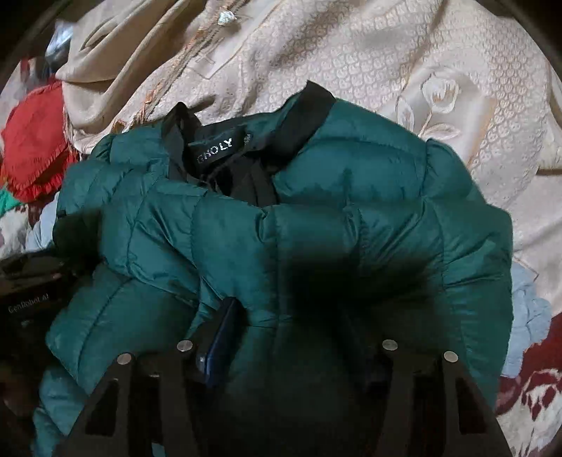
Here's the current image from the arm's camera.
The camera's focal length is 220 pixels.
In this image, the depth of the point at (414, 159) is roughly 12.1 cm.
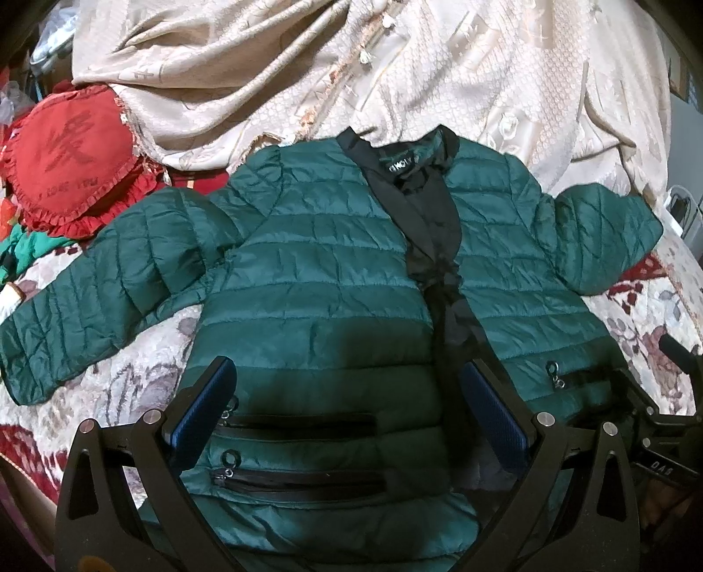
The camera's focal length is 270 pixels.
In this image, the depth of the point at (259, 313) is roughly 22.1 cm.
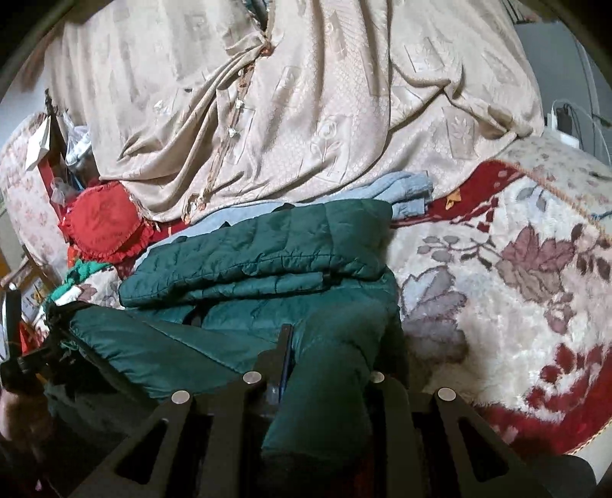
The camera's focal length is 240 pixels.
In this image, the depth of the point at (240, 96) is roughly 50.1 cm.
